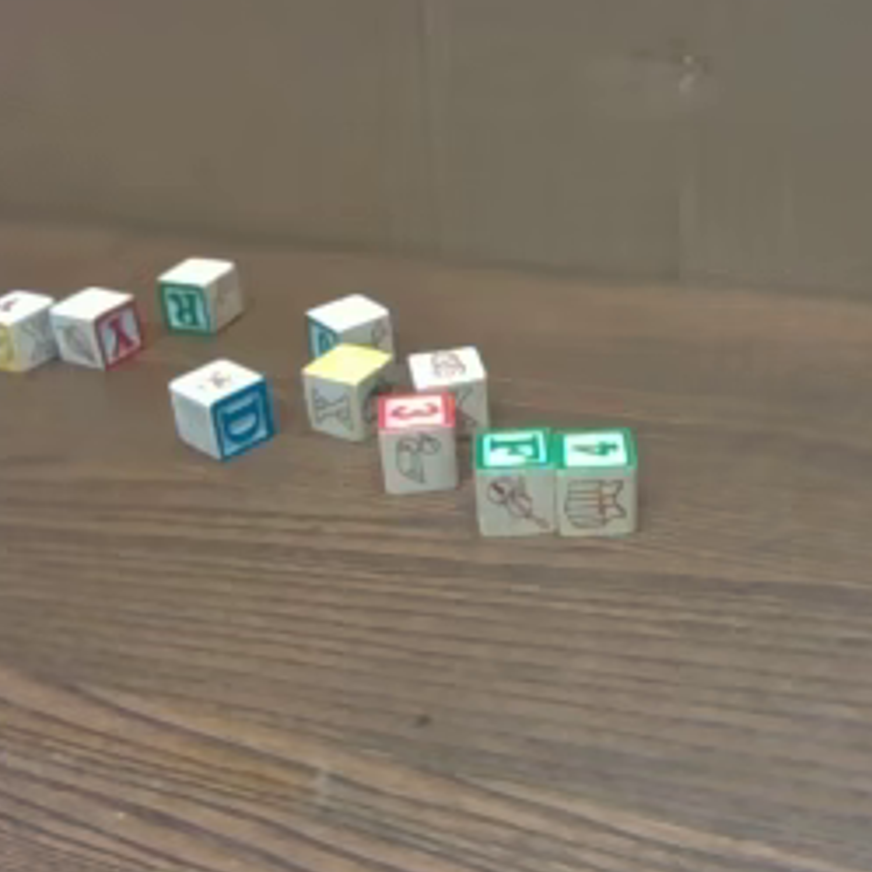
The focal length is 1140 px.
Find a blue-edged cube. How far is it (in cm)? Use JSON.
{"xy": [222, 393], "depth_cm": 48.5}
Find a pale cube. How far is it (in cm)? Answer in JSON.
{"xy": [12, 323], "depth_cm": 55.9}
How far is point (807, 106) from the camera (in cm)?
57.5
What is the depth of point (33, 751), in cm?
34.8
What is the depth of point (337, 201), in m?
0.699
